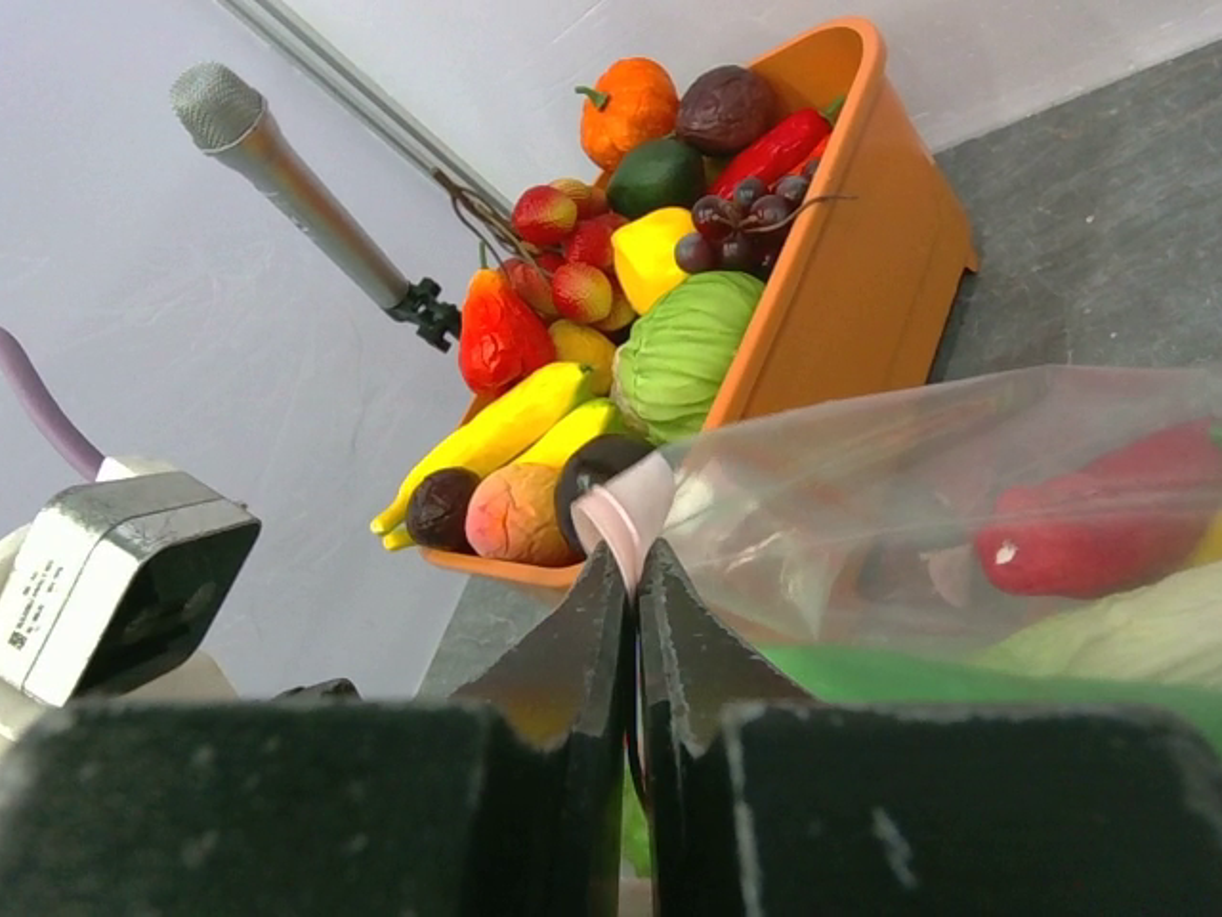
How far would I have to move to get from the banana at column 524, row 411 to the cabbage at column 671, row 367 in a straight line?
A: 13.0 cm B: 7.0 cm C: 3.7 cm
A
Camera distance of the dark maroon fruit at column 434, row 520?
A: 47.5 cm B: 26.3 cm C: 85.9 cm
A
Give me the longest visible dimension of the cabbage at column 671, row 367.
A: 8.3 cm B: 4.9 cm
A
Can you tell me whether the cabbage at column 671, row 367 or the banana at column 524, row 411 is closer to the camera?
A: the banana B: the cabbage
B
